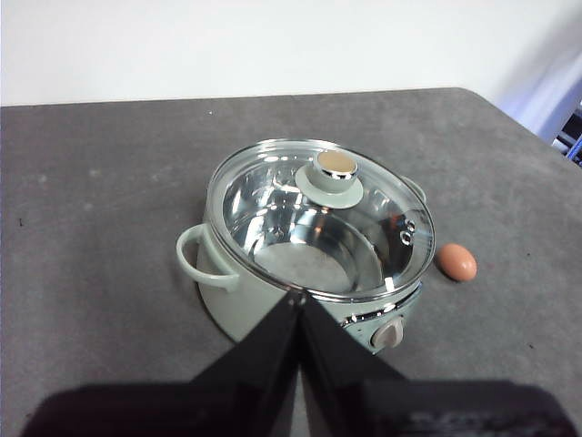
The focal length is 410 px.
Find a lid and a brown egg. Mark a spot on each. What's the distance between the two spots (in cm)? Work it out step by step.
Lid: at (271, 218), depth ≈ 52.0 cm
Brown egg: at (456, 259), depth ≈ 56.7 cm
Gap across the image ≈ 25.6 cm
Depth gap = 56.7 - 52.0 = 4.7 cm
Straight-line distance = √(gap across the image² + depth gap²) = √(25.6² + 4.7²) = 26.0 cm
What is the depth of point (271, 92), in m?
0.875
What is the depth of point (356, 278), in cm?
51.4
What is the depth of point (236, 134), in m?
0.736
